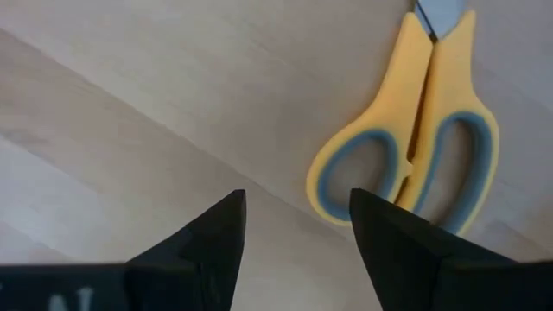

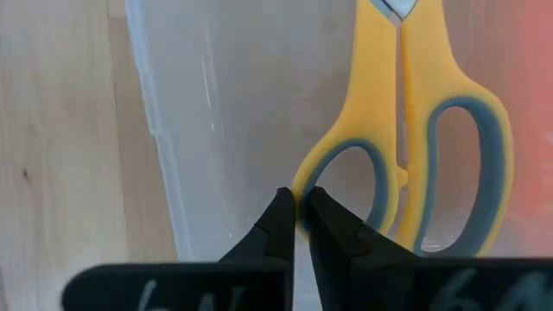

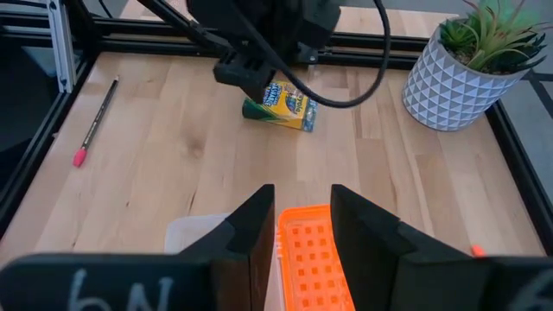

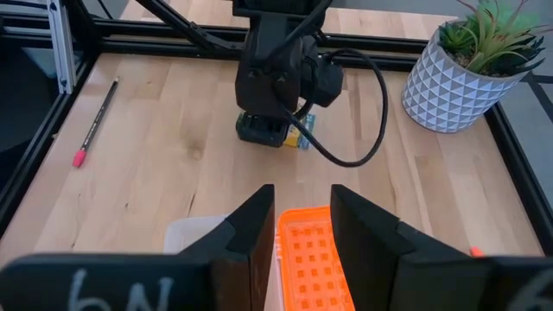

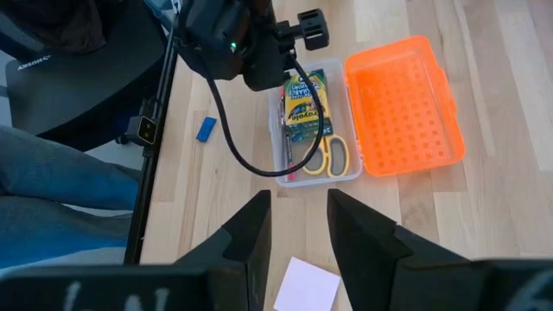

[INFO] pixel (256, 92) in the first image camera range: 12.0 centimeters
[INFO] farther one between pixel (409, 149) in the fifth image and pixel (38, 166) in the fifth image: pixel (38, 166) in the fifth image
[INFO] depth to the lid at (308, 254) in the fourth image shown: 35.1 centimeters
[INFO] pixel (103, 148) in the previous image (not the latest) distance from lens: 42.5 centimeters
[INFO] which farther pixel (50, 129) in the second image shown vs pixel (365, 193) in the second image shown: pixel (50, 129) in the second image shown
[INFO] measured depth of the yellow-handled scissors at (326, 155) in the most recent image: 45.1 centimeters
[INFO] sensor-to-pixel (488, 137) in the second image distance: 10.8 centimeters
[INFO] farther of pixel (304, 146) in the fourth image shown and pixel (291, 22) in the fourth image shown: pixel (304, 146) in the fourth image shown
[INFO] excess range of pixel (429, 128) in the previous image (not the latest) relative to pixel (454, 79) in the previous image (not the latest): 8.4 centimeters
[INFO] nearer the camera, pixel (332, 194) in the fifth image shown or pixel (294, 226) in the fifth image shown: pixel (332, 194) in the fifth image shown
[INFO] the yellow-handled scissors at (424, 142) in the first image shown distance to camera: 11.5 centimeters
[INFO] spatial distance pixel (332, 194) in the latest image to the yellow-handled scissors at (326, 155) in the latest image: 35.4 centimeters
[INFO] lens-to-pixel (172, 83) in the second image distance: 13.7 centimeters
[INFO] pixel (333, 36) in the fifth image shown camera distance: 53.9 centimeters
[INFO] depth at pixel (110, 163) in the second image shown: 15.2 centimeters
